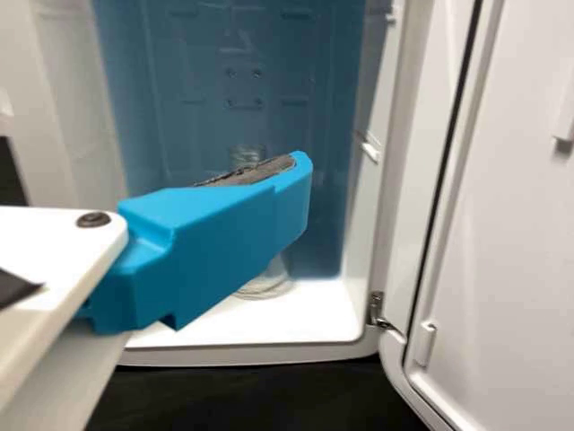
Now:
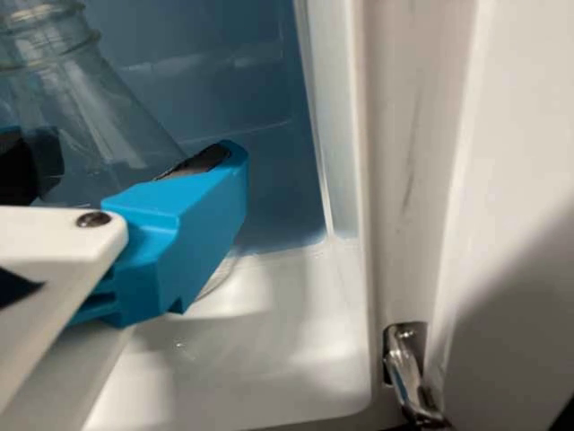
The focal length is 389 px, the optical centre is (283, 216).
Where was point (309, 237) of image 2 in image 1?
[331, 277]
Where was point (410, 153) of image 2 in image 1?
[385, 233]
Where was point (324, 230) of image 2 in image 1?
[339, 274]
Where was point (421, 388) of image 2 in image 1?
[380, 316]
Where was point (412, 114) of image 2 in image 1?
[386, 224]
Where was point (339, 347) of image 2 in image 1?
[346, 319]
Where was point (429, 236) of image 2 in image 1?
[388, 256]
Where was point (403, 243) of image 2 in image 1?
[380, 259]
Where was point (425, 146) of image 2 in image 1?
[388, 232]
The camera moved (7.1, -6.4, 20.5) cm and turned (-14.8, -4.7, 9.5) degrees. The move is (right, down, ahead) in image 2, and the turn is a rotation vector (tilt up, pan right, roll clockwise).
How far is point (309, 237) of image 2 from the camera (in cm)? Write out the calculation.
In image 1: (331, 277)
Lens distortion: small
Corrected for the turn = (331, 277) rotated by (14.8, 4.7, -9.5) degrees = (365, 165)
Shift in y = 165 − 237 = -72 px
Pixels from centre = 165 − 216 = -51 px
Depth = (focal length × move down − pixels from centre × move ahead) ÷ shift = (389 × (-6.4) − (-51) × 20.5) ÷ (-72) = (-2489.6 − (-1045.5)) ÷ (-72) = -1444.1 ÷ (-72) = 20.1 cm
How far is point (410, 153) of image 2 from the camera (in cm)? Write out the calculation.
In image 1: (385, 233)
Lens distortion: small
Corrected for the turn = (385, 233) rotated by (14.8, 4.7, -9.5) degrees = (416, 110)
Shift in y = 110 − 153 = -43 px
Pixels from centre = 110 − 216 = -106 px
Depth = (focal length × move down − pixels from centre × move ahead) ÷ shift = (389 × (-6.4) − (-106) × 20.5) ÷ (-43) = (-2489.6 − (-2173)) ÷ (-43) = -316.6 ÷ (-43) = 7.4 cm
